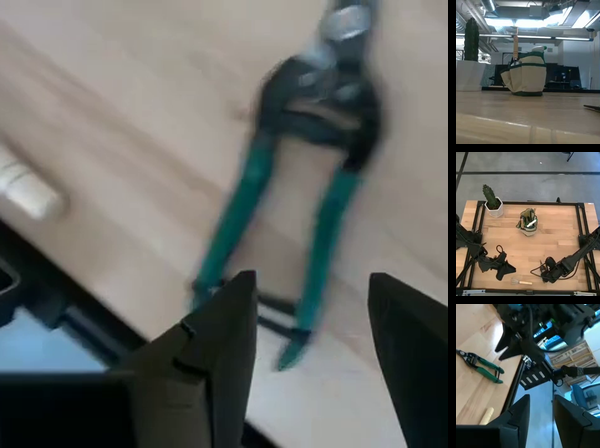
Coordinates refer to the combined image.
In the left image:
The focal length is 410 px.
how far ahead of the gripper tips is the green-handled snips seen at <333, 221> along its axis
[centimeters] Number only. 3.8
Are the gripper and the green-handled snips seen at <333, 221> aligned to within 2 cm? yep
